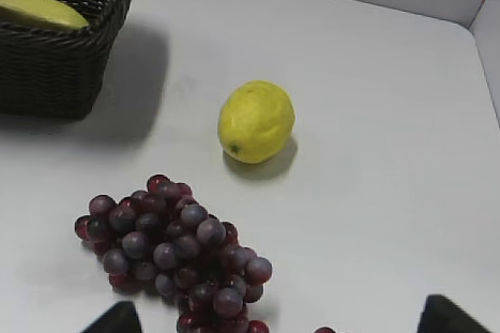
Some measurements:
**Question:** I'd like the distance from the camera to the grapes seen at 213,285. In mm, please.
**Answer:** 316mm.

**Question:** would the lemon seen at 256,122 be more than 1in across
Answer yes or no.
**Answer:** Yes.

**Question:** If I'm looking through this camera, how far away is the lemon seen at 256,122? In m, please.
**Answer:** 0.400m.

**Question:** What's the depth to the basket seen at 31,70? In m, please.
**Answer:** 0.380m.

